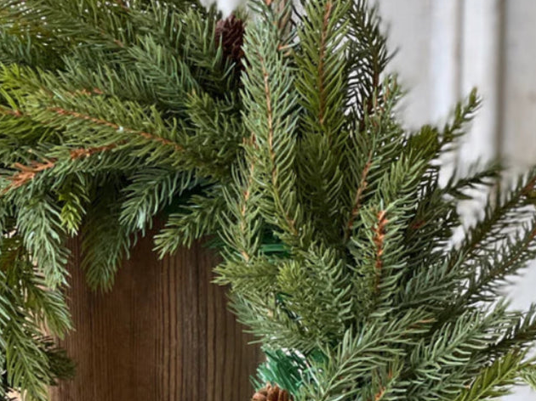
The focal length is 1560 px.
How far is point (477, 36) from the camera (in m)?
1.449
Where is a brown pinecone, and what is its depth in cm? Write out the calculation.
Position in the image: (230, 38)
Edges: (228, 14), (237, 70)
Size in pixels = √((237 - 228)² + (70 - 14)²) = 57 px
Physical size ≈ 3.3 cm
Depth = focal length × physical size / size in pixels = 1560 × 3.3 / 57 = 90.3 cm
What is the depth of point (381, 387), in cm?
85.7
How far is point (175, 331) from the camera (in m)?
0.915
